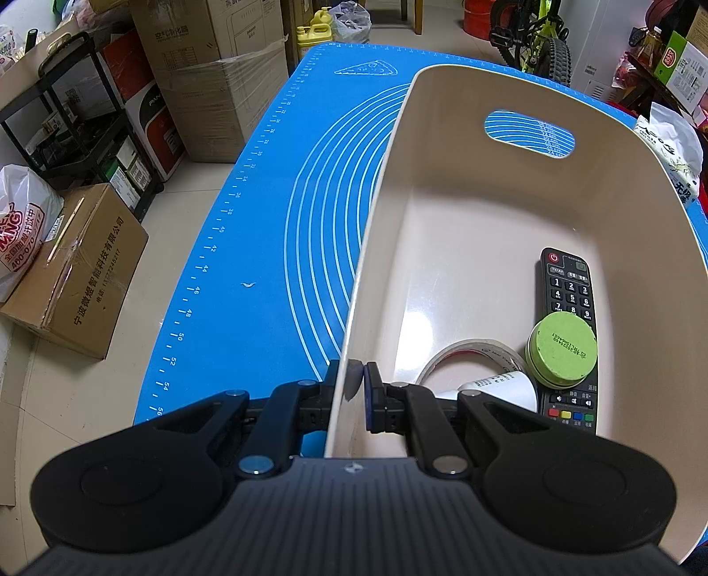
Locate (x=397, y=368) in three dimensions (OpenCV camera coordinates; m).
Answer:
(0.027, 0.053, 0.212)

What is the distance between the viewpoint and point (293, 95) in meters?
0.362

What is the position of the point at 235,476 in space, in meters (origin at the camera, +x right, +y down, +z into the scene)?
(-0.024, 0.038, 0.055)

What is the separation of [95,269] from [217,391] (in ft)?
2.221

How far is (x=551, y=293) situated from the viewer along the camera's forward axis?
21.4cm

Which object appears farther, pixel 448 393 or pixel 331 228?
pixel 331 228

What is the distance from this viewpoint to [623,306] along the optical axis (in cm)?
19.8

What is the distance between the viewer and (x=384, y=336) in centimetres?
21.6

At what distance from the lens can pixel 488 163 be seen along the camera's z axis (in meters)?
0.251

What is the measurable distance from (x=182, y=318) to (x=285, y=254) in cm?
9.6

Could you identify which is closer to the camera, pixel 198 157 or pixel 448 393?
pixel 448 393

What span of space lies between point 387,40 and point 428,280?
1761mm

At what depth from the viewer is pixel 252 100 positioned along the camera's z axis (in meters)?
0.809

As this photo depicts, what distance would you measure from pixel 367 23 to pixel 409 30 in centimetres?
42.0

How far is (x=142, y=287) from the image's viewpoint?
744mm

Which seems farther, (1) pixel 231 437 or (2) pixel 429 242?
(2) pixel 429 242

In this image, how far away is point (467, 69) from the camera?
0.186 m

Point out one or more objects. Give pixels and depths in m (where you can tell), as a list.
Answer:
- white cup [505,390]
- black remote [569,288]: 0.216 m
- black shelf [67,124]
- bag [22,222]
- green round tin [562,350]: 0.173 m
- tape roll [460,350]: 0.204 m
